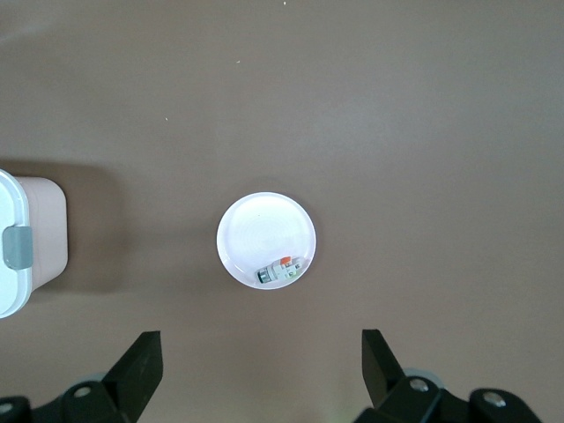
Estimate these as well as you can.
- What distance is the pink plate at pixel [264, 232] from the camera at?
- I'd estimate 64.3 cm.
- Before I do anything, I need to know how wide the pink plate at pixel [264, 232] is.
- About 18.4 cm.
